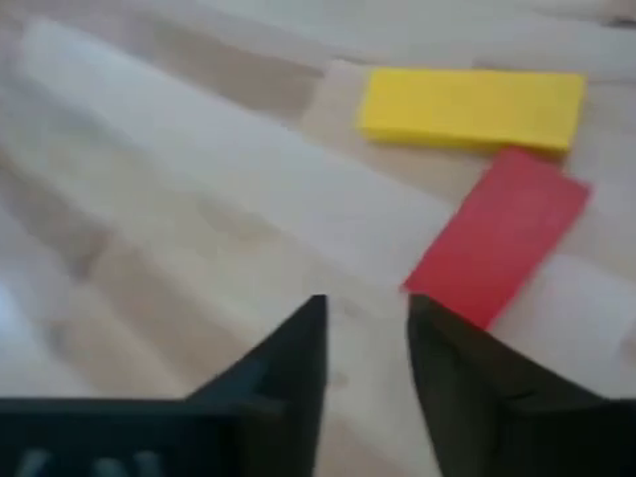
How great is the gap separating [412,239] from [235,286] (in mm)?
87

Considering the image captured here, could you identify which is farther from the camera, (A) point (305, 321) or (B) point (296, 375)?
(A) point (305, 321)

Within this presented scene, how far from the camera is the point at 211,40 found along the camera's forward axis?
0.24m

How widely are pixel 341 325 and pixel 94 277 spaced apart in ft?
0.52

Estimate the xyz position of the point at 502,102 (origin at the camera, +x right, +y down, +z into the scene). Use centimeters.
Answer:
(6.4, -4.7, 14.7)

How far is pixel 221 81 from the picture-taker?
0.751ft

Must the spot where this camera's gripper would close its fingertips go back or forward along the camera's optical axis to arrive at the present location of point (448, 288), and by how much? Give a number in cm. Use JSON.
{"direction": "forward", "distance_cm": 3.7}

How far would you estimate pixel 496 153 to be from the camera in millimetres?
156

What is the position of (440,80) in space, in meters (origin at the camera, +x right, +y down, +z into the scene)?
(0.046, -0.059, 0.159)

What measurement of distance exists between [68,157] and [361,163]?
208mm

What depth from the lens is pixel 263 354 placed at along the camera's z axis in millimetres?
71

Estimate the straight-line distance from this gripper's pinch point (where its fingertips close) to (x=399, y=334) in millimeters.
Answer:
61

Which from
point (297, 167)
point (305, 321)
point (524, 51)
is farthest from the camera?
point (297, 167)

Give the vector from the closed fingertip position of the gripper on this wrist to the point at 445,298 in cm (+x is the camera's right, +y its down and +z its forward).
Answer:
(3.1, 0.1, 3.7)

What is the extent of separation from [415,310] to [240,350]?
0.12 metres

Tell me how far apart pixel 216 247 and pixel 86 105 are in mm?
154

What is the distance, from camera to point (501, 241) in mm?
140

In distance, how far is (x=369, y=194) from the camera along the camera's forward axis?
0.18 meters

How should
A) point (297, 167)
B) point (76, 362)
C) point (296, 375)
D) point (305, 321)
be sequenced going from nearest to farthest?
point (296, 375) < point (305, 321) < point (297, 167) < point (76, 362)

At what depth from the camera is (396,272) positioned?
6.63 inches

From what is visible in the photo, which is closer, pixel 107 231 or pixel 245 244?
pixel 245 244

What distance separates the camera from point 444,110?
156 mm

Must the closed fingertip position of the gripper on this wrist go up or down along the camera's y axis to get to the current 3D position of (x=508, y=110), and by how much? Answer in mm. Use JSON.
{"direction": "up", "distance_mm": 63}

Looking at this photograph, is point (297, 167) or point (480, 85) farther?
point (297, 167)

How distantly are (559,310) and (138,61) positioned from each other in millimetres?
263

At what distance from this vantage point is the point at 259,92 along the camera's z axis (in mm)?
216

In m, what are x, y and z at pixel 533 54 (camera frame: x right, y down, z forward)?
(0.080, -0.068, 0.158)
